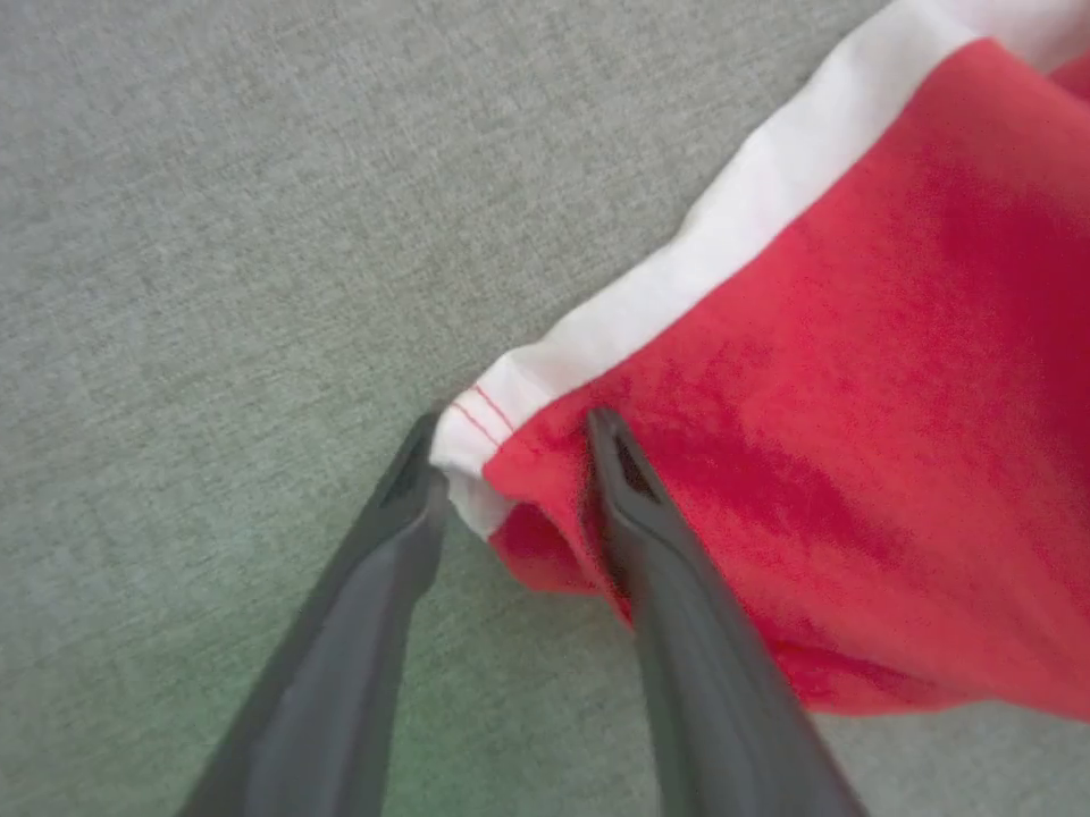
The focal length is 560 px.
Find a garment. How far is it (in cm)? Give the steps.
Position in the image: (855, 397)
Endpoints: (830, 53), (830, 712)
Size in pixels = 712 − 53 = 659 px
True size ≈ 12.2 cm
Depth = focal length × true size / size in pixels = 560 × 12.2 / 659 = 10.4 cm
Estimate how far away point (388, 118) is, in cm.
9.9
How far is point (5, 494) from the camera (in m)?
0.092
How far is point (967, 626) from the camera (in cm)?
9.5
